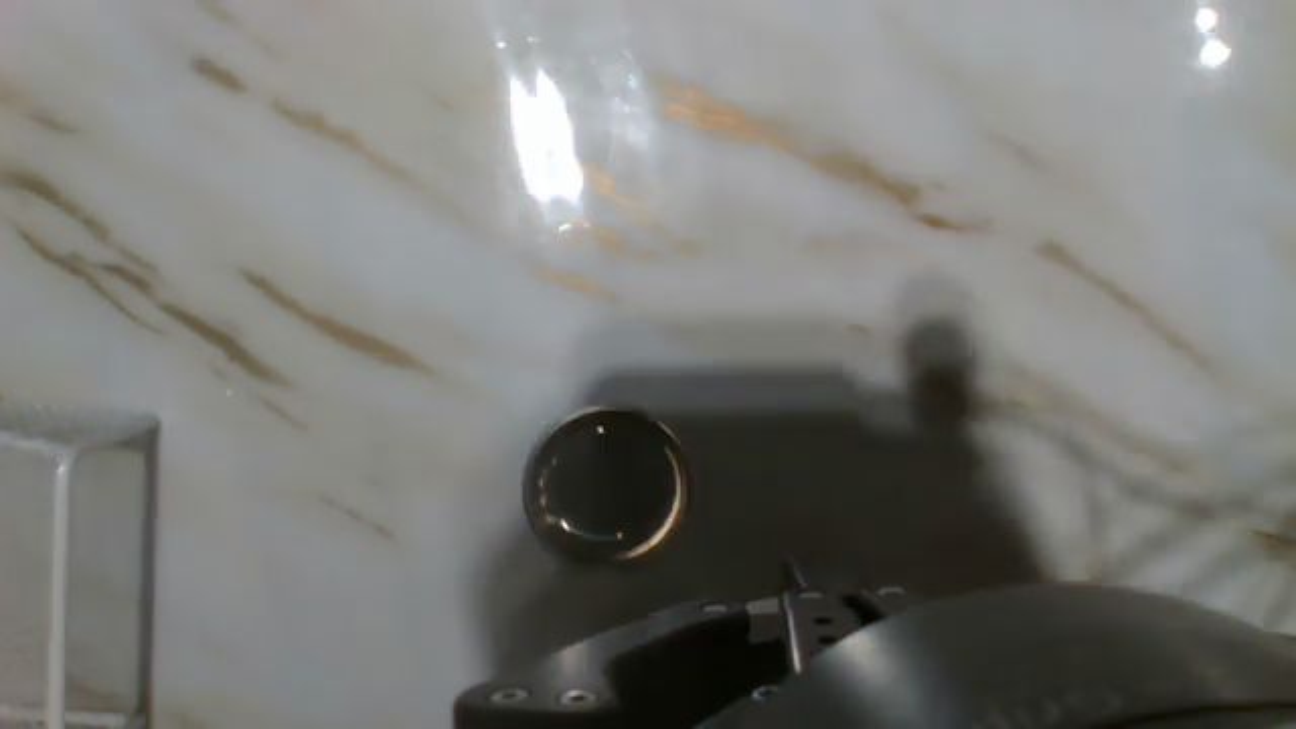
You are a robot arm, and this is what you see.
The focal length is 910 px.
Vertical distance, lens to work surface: 33.3 cm
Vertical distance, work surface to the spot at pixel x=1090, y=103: 0.0 cm
